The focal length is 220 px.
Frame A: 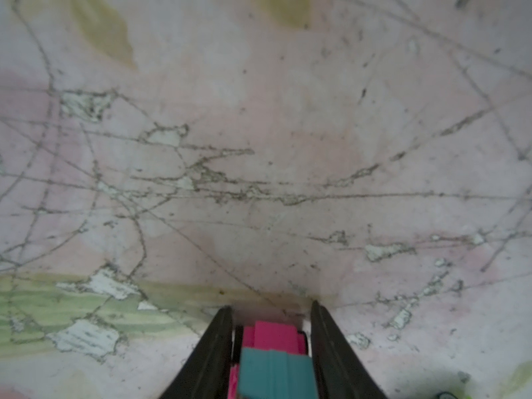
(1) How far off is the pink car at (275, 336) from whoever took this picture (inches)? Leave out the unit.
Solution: 3.6
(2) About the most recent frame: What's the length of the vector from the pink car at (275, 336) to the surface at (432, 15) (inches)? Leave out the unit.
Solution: 4.6
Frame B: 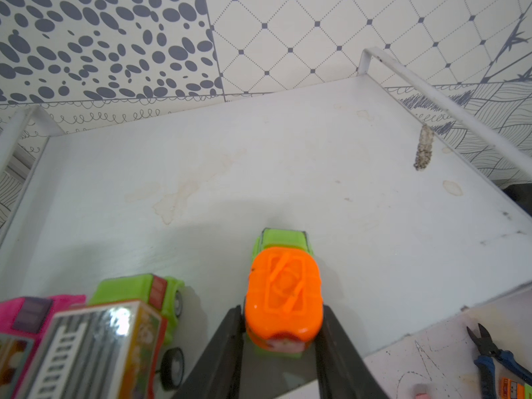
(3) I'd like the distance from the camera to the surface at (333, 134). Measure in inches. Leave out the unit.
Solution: 6.7
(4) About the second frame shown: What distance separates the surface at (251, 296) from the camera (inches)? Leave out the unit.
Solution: 2.9
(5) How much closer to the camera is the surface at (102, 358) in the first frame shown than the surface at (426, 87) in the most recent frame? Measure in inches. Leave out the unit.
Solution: 2.1
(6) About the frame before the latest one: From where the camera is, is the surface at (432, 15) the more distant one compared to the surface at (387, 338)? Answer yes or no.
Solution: no
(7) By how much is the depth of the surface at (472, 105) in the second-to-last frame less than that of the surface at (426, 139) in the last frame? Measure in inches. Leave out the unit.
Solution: 3.5
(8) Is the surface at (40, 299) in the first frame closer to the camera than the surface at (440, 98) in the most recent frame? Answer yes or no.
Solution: yes
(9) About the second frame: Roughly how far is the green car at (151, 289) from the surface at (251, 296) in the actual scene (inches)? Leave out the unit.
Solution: 1.6
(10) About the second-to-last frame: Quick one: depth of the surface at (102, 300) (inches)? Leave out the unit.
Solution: 3.7
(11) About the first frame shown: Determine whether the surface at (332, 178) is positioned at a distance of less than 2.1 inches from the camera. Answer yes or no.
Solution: no
